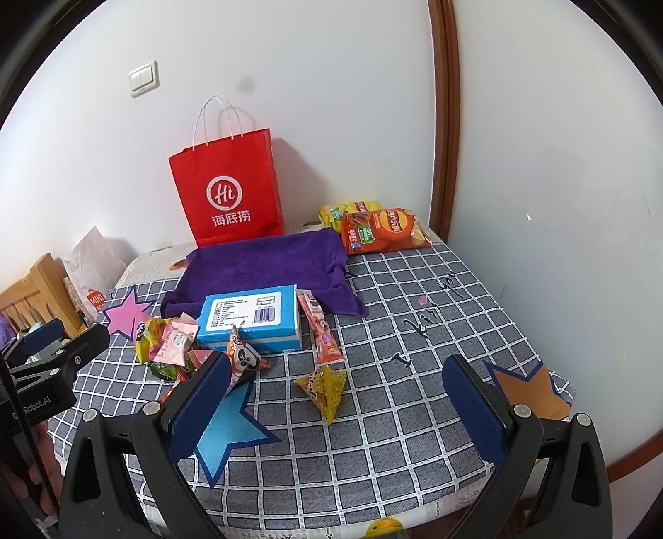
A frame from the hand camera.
In this photo, which way must the yellow chip bag located at (323, 386) travel vertically to reach the orange chip bag located at (378, 231): up or down?
up
To bring the red paper bag located at (226, 186) to the orange chip bag located at (378, 231), should the robot move it toward the left or the right side of the image?
right
Imagine the robot picked up the yellow chip bag located at (323, 386) and placed it at the purple towel located at (309, 261). Would it have moved the object closer to the camera or farther from the camera?
farther
Tell me whether the yellow chip bag located at (323, 386) has to head closer to the camera or farther from the camera to reach the orange chip bag located at (378, 231).
farther
Which is it for the red paper bag located at (226, 186) to reach the yellow chip bag located at (323, 386): farther from the camera, or closer to it?
closer
Judging by the image, which way, down or up, should the purple towel located at (309, 261) go to reach the yellow chip bag located at (323, 386)?
down
Assuming the yellow chip bag located at (323, 386) stays put, should the red paper bag located at (226, 186) be carried down or up in the picture to reach it?
down
